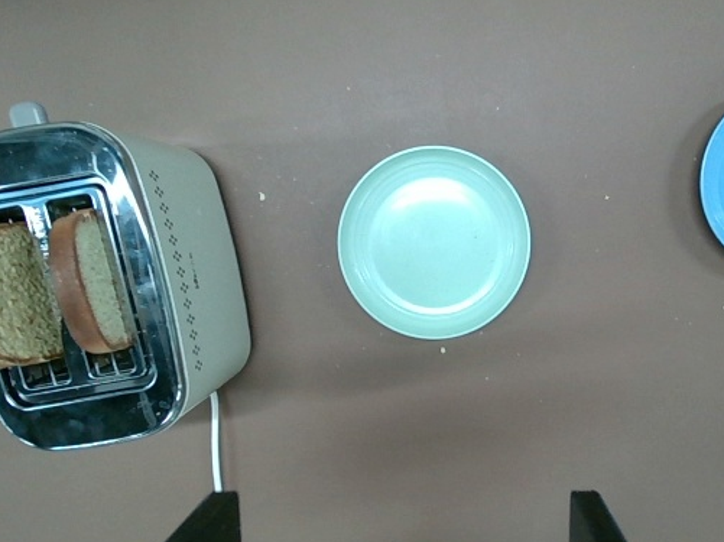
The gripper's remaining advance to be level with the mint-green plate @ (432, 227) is 440 millimetres.
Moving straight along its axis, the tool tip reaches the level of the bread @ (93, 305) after 231 millimetres.
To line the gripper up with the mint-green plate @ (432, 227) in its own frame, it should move 1 millimetre to the left and 91 millimetres up.
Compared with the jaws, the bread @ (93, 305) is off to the left.
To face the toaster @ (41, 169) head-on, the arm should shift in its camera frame up.
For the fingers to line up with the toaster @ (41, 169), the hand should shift 287 millimetres to the left.
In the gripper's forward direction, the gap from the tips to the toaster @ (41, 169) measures 257 millimetres.
